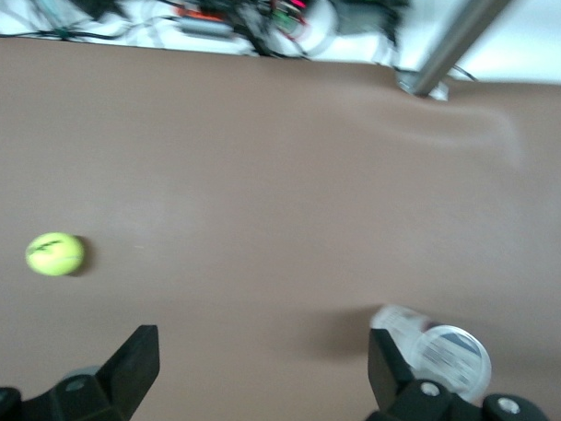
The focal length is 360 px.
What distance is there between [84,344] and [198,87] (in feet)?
1.560

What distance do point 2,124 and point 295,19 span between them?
0.547m

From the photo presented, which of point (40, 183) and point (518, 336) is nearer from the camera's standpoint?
point (518, 336)

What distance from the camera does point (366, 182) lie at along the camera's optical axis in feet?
1.976

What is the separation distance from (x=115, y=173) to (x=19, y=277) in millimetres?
236

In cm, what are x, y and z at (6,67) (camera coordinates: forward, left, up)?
(64.9, 49.3, 25.7)

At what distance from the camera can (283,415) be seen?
1.846ft

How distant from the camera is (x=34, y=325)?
1.950 ft

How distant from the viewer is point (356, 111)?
2.026 ft

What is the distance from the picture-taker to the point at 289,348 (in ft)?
1.886

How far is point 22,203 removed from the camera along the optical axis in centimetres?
61.9

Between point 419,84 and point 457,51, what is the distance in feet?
0.392

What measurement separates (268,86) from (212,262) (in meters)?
0.320

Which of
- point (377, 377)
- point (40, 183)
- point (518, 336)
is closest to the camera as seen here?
point (377, 377)

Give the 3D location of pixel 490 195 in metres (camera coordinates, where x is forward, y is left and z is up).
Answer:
(0.592, -0.354, 0.025)

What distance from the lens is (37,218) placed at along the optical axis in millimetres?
615

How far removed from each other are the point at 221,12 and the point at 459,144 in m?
0.467

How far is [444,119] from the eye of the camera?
0.611 m

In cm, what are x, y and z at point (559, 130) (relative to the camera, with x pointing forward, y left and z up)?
(60.1, -48.0, 13.8)

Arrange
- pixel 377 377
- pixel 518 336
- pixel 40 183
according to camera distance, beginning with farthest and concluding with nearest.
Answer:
pixel 40 183, pixel 518 336, pixel 377 377

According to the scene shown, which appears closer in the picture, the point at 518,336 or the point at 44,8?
the point at 518,336

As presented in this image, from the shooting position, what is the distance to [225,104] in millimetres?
627
